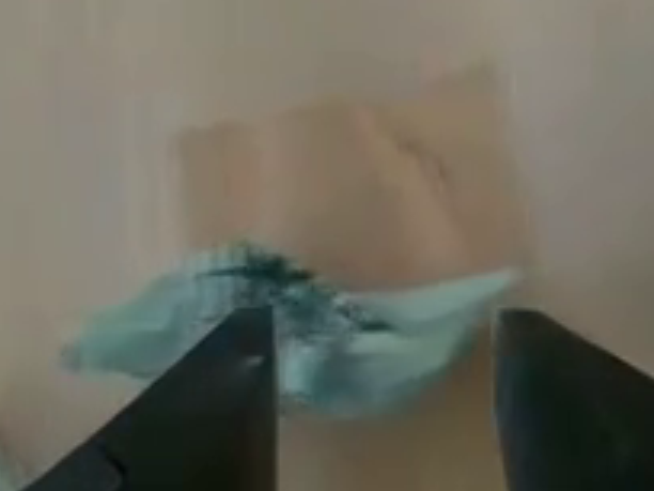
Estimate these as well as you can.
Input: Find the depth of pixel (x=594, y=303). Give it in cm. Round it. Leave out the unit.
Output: 12
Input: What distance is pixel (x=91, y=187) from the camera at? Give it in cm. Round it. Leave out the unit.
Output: 14
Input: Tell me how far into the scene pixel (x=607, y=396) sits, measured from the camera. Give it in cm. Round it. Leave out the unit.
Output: 8
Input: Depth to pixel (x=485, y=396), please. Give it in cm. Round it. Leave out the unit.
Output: 12
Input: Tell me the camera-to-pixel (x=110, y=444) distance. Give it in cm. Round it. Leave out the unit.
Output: 8
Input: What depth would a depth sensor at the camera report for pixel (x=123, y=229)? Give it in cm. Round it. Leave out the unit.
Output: 14
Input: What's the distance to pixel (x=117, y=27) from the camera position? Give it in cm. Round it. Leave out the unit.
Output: 14
